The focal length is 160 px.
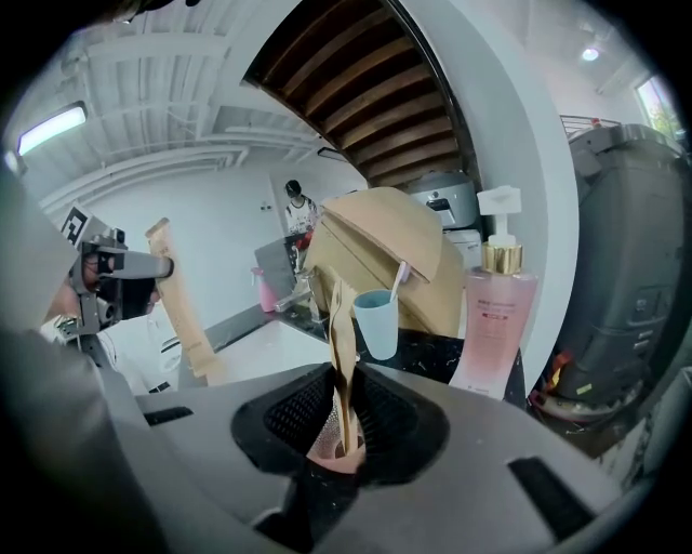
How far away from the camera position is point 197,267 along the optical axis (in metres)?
1.731

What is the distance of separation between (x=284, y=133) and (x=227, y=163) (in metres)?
0.946

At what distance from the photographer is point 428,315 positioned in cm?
33.8

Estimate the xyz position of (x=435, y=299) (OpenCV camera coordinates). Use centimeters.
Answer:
(21.2, 4.9, 36.1)

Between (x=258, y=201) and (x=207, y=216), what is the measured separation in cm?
82.5

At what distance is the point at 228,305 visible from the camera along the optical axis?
6.725 feet

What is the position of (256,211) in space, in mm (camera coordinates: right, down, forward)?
(-1417, -1059, 2271)

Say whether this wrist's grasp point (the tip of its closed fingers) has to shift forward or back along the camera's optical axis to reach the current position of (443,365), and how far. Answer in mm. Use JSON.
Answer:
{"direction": "forward", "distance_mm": 138}

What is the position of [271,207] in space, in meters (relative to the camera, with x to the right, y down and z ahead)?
(-1.241, -1.187, 2.438)

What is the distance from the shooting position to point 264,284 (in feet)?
2.175

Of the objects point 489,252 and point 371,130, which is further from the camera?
point 371,130

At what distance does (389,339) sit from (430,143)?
221.7 cm

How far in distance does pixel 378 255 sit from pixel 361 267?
4.8 centimetres

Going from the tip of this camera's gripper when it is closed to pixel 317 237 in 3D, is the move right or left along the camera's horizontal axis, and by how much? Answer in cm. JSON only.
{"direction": "left", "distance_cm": 6.7}

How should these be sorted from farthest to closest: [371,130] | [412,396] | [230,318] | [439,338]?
[371,130] > [230,318] > [439,338] > [412,396]

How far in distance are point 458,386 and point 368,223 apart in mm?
308

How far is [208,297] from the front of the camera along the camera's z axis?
184.4 cm

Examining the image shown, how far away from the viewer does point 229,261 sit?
2.043 metres

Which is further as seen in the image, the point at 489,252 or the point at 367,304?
the point at 367,304

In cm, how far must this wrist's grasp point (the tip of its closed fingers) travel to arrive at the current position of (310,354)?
31.8

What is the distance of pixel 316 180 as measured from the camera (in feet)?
9.755

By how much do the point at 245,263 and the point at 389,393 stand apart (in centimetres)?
265.5

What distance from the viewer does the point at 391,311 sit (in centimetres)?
26.7

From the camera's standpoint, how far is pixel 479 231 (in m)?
0.986

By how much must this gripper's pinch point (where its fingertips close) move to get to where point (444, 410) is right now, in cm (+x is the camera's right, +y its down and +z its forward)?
(4.7, 0.0, -5.7)

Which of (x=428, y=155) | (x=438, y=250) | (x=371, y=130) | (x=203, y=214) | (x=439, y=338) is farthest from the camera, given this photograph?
(x=203, y=214)
